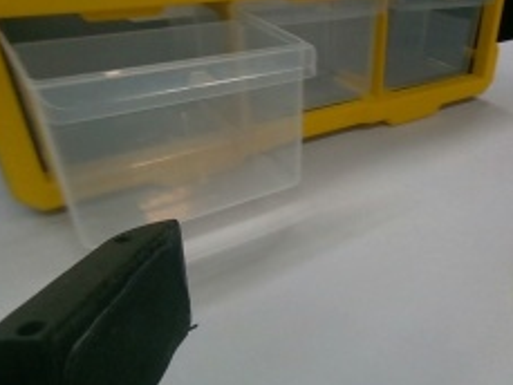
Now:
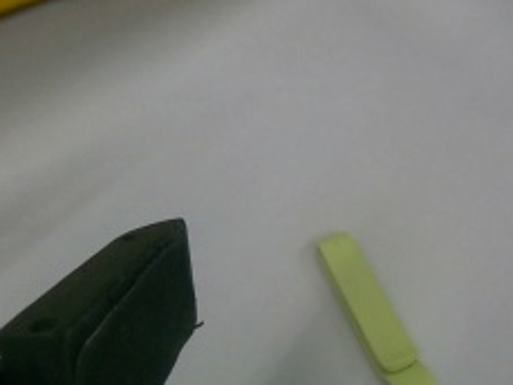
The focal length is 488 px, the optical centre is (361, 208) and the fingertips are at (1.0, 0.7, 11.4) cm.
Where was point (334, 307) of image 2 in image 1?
out of view
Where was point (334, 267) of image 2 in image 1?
out of view
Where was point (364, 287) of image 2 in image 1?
out of view
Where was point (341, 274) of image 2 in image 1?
out of view
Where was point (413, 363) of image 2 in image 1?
out of view
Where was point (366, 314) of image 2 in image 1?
out of view
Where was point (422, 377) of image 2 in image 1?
out of view
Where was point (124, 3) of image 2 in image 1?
[392, 135]
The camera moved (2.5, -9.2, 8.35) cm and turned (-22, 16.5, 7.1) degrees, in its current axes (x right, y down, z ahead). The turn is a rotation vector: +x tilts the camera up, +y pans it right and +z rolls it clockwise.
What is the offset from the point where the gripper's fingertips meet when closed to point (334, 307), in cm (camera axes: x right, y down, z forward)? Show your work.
Same point in image 1: out of view, so can't triangulate
Depth: about 17.5 cm
Right of the camera = (x - centre x) * depth / focal length = (334 - 361) * 17.5 / 488 = -1.0 cm
Down from the camera = (y - centre y) * depth / focal length = (307 - 208) * 17.5 / 488 = 3.6 cm
From the fingertips = (right, down, depth) - fingertips = (-1.0, 3.6, 17.5) - (1.0, 0.7, 11.4) = (-2.0, 2.9, 6.1) cm
Would the fingertips close on that exact spot? no
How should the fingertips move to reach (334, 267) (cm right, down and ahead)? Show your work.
Same point in image 1: out of view, so can't triangulate
Depth: about 17.5 cm
Right of the camera = (x - centre x) * depth / focal length = (334 - 361) * 17.5 / 488 = -1.0 cm
Down from the camera = (y - centre y) * depth / focal length = (267 - 208) * 17.5 / 488 = 2.1 cm
From the fingertips = (right, down, depth) - fingertips = (-1.0, 2.1, 17.5) - (1.0, 0.7, 11.4) = (-2.0, 1.4, 6.1) cm
Would the fingertips close on that exact spot? no
